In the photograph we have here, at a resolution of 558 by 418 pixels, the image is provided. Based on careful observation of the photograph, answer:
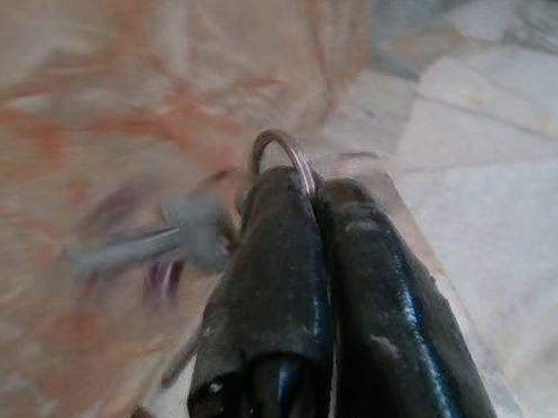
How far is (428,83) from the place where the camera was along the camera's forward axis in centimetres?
103.4

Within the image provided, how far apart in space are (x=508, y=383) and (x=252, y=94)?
1.907ft

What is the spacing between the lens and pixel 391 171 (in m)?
0.918

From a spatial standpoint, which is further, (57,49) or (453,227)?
(453,227)

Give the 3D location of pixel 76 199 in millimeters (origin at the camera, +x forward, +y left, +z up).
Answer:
(358, 160, 7)

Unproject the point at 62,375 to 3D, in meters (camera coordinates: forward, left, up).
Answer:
(0.408, 0.194, -0.149)

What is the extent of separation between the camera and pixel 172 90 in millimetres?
407

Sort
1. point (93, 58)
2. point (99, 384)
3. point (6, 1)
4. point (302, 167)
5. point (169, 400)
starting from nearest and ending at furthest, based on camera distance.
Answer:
1. point (302, 167)
2. point (6, 1)
3. point (93, 58)
4. point (99, 384)
5. point (169, 400)

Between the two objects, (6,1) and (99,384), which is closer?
(6,1)

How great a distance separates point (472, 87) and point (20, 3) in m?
0.950

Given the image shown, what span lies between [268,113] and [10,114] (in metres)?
0.310

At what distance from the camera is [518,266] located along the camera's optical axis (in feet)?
2.584

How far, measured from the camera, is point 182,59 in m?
0.404

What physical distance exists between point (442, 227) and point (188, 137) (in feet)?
1.870

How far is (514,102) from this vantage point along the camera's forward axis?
3.170 ft

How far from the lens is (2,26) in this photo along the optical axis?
0.891 feet

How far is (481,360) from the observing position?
28.11 inches

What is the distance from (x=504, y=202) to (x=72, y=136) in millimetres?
776

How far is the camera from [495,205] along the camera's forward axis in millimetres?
851

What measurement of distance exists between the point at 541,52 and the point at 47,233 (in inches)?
43.58

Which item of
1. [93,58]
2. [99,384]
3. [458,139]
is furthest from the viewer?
[458,139]

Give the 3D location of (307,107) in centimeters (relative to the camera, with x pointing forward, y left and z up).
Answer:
(64.0, -3.9, 14.4)

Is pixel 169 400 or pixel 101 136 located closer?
pixel 101 136
